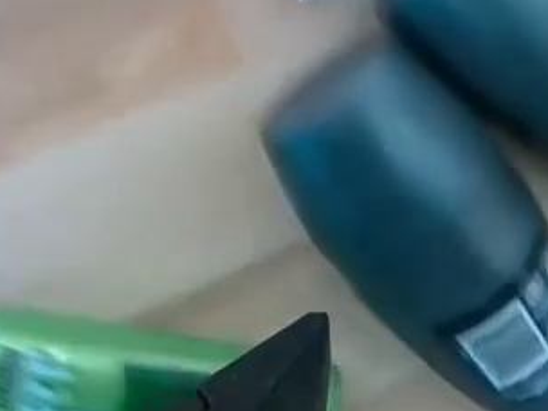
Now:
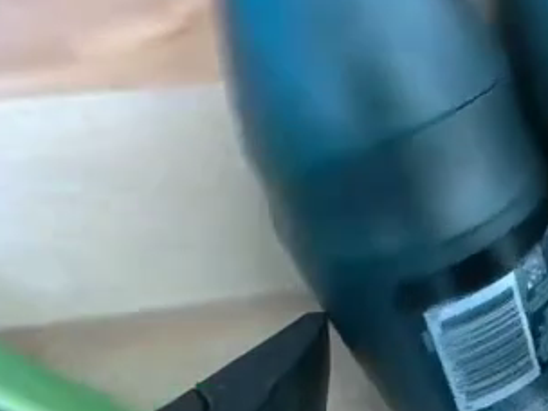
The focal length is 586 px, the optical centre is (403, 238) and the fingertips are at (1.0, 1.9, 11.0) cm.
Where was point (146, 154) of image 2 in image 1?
[185, 152]
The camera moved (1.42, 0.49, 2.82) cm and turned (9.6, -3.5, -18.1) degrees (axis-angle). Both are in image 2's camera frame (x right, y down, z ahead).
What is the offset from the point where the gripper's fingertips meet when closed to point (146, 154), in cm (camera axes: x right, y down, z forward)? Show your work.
Same point in image 1: (185, 152)
Lens distortion: small
Without the rotation = (185, 152) rotated by (-9.6, 3.5, 18.1) degrees = (249, 195)
Parallax in x = 249 - 146 = 103 px
Pixels from centre = 249 - 403 = -154 px
Depth = (focal length * move right - pixels from centre * move ahead) / parallax = (586 * 1.42 - (-154) * 2.82) / 103 = (832.12 - (-434.28)) / 103 = 1266.4 / 103 = 12.3 cm
Right of the camera = (x - centre x) * depth / focal length = (146 - 403) * 12.3 / 586 = -5.4 cm
Down from the camera = (y - centre y) * depth / focal length = (154 - 238) * 12.3 / 586 = -1.8 cm
From the fingertips = (right, down, depth) - fingertips = (-5.4, -1.8, 12.3) - (1.0, 1.9, 11.0) = (-6.4, -3.7, 1.3) cm
If I closed now, would that point be between the fingertips? no
